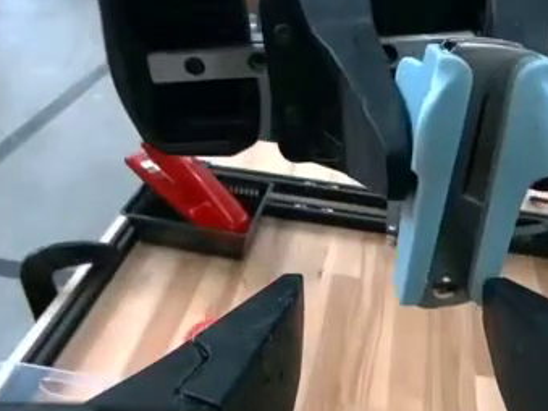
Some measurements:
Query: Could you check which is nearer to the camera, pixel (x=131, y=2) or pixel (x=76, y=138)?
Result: Pixel (x=131, y=2), it seems.
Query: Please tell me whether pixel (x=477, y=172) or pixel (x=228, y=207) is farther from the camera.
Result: Pixel (x=228, y=207).
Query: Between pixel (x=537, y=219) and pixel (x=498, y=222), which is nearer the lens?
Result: It's pixel (x=498, y=222).
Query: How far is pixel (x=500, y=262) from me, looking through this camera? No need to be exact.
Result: Somewhere near 99 millimeters.
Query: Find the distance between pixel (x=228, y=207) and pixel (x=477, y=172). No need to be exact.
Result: Around 554 millimeters.
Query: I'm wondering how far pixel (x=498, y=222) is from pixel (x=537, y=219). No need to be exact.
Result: ~667 millimeters
